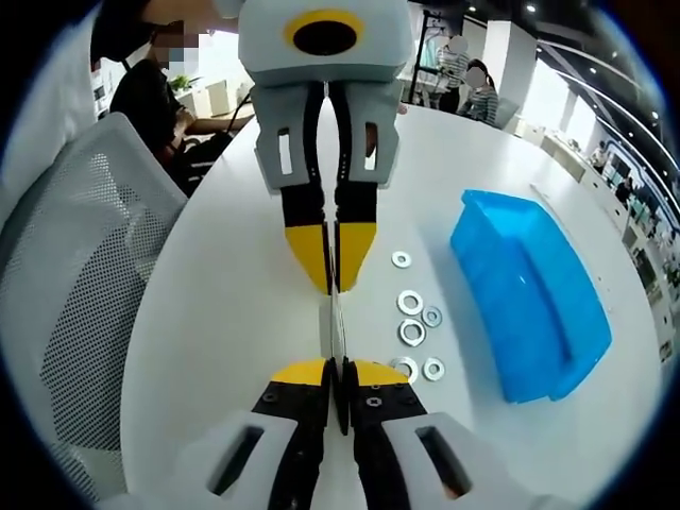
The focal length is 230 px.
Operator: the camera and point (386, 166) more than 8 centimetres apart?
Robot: Yep.
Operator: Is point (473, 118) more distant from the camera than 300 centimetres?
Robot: Nope.
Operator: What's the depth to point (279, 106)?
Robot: Around 9 centimetres.
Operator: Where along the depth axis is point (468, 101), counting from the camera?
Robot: Around 146 centimetres.
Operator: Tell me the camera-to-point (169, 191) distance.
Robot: Around 19 centimetres.
